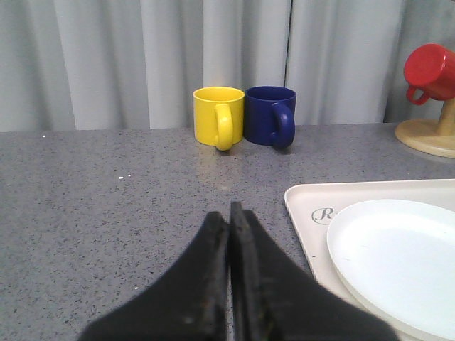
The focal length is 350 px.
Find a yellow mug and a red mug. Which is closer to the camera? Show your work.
Yellow mug: at (218, 104), depth ~ 56.4 cm
Red mug: at (430, 65), depth ~ 51.1 cm
Comparison: 51.1 < 56.4
Closer to the camera: red mug
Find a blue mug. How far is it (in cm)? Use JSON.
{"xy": [269, 124], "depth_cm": 58.4}
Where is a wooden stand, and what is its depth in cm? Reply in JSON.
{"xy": [431, 136], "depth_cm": 61.3}
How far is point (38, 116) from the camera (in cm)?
67.4
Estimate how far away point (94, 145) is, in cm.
60.1
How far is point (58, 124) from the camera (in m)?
0.697
